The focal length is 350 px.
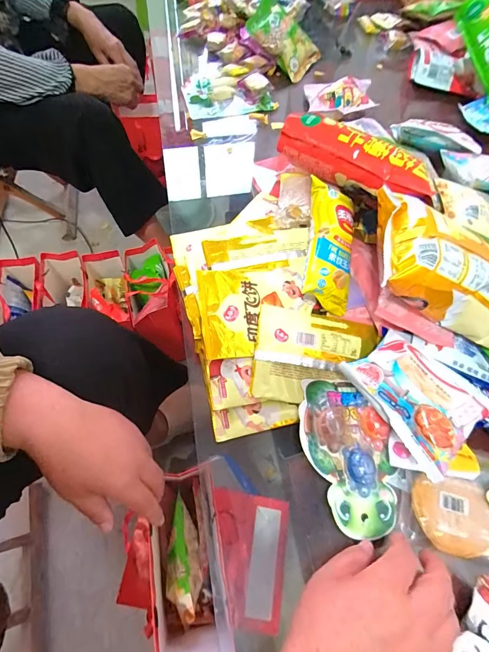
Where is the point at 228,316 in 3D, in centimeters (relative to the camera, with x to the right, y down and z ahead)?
(-1.8, -1.1, 38.6)

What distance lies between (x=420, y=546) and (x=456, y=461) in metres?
0.088

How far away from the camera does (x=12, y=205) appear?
1099mm

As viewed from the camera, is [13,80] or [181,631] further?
[13,80]

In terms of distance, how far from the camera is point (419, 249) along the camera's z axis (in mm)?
325

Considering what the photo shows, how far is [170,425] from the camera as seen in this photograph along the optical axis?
2.537 ft

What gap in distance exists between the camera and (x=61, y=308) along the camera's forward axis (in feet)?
1.324

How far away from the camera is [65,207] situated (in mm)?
1048

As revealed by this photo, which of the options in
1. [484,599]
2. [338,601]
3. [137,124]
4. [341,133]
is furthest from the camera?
[137,124]

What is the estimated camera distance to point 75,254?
756mm

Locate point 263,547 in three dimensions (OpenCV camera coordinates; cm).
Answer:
(3.2, 38.0, 60.5)

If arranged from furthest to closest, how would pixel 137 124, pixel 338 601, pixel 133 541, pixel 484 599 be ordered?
pixel 137 124 > pixel 133 541 > pixel 484 599 > pixel 338 601

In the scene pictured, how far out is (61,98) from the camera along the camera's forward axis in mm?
639

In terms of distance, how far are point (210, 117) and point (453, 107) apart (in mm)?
497

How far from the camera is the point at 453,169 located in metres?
0.523

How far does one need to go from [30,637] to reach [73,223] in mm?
1004

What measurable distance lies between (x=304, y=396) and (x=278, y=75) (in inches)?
26.25

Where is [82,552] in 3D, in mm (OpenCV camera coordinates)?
(-335, 467, 711)

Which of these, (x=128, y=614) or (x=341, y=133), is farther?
(x=128, y=614)

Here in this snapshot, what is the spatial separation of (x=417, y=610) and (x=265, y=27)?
906 millimetres

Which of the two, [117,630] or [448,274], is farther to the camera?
[117,630]

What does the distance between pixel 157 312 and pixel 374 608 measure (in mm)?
568

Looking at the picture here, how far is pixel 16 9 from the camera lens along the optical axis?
0.750 meters
